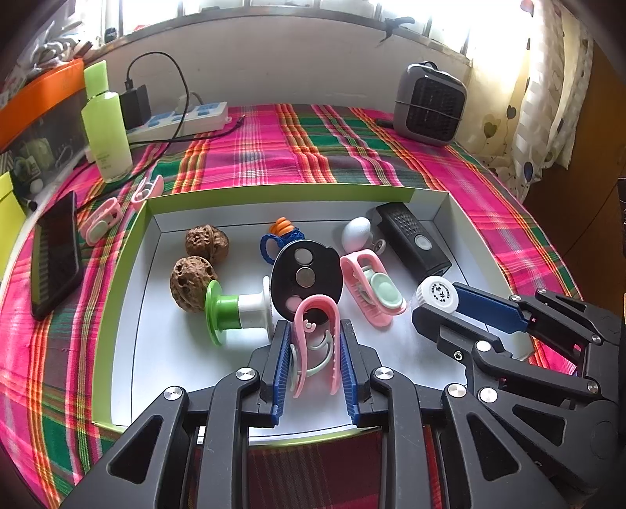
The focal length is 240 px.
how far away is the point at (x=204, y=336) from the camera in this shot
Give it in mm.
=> 123
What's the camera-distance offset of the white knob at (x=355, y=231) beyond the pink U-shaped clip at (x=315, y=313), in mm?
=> 34
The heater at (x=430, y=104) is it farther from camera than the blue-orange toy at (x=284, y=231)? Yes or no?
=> Yes
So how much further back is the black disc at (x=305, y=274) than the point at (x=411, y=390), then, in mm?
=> 57
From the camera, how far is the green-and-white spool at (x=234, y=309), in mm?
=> 106
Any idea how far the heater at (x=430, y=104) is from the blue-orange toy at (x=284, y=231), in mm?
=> 327
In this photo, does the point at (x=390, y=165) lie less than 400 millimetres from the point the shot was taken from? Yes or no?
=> Yes
